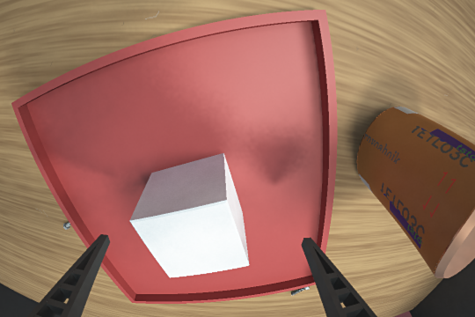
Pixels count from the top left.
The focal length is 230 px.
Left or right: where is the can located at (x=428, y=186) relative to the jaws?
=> Right.
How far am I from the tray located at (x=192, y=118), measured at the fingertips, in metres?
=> About 0.077 metres.
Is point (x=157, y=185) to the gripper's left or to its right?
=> Left.
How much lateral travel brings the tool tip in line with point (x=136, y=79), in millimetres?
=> Left 44 millimetres.
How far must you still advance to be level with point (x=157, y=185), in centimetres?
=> About 3.5 centimetres.
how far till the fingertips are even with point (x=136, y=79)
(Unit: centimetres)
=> About 5.4 centimetres.
